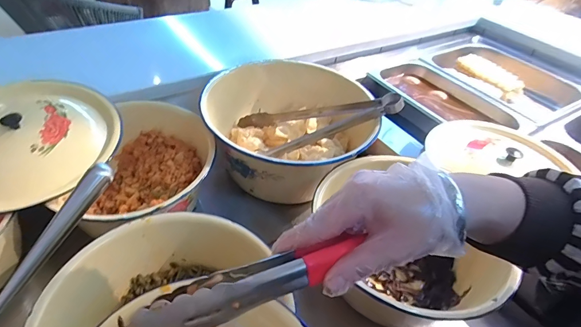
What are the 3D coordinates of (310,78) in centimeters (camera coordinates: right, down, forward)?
(3.8, -16.7, 70.7)

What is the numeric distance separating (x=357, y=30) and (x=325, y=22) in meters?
0.112

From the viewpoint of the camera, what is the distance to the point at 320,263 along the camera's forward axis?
0.258 meters

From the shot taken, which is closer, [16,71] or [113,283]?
[113,283]

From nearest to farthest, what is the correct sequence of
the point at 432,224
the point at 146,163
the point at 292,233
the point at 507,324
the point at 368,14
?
the point at 432,224 → the point at 292,233 → the point at 507,324 → the point at 146,163 → the point at 368,14

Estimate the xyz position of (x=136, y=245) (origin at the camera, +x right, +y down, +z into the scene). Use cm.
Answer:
(-18.6, 9.8, 42.6)

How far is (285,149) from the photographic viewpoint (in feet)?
2.008

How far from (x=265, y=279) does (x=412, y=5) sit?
113.1 centimetres

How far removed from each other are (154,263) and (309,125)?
0.346 metres

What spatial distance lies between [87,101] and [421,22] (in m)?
1.058

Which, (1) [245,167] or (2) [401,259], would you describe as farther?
(1) [245,167]

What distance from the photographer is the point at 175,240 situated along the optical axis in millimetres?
440

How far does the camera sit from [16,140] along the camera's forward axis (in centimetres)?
45.7

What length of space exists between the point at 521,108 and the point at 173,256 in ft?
2.794

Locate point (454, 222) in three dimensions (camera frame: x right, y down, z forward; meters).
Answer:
(0.109, 0.039, 0.246)

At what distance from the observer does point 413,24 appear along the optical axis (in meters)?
1.199

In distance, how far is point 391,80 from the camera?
2.894 ft

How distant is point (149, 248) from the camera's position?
435 millimetres

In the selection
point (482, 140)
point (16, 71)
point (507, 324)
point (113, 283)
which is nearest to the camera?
point (113, 283)

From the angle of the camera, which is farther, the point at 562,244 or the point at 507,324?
the point at 507,324

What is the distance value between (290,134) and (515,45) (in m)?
0.728

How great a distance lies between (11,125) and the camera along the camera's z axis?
45.3 cm

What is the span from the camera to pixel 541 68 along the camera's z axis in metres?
0.945
